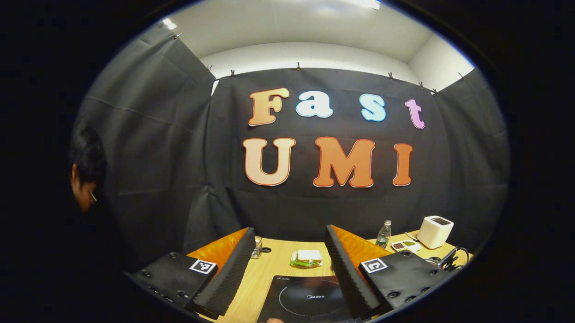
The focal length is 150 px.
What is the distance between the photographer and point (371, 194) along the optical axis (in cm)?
75.9

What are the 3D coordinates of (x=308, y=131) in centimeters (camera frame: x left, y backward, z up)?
(-12.7, -85.2, 20.2)

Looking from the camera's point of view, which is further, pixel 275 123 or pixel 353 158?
pixel 275 123

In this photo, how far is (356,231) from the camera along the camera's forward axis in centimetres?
74.2

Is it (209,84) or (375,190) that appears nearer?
(375,190)

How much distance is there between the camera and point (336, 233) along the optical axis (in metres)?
0.123

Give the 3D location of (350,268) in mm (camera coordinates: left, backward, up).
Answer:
(-40, -63, -77)

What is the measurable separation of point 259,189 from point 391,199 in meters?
0.833

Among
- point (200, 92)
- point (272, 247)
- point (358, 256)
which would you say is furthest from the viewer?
point (200, 92)

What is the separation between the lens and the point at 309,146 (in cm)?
83.7

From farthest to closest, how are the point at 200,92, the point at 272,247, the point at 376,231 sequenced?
the point at 200,92 > the point at 376,231 > the point at 272,247

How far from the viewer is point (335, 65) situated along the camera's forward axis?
942 millimetres

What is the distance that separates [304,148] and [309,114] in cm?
24.9

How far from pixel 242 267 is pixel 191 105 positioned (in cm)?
98.7

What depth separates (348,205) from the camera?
772 millimetres

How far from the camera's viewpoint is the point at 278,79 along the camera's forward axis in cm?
94.7

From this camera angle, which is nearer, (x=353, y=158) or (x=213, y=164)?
(x=353, y=158)

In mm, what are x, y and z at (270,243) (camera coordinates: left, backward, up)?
(93, -673, -501)

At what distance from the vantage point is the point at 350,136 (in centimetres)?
80.9

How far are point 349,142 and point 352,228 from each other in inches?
23.24

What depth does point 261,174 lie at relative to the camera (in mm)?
861

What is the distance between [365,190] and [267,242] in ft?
2.141

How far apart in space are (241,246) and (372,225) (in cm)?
92.6
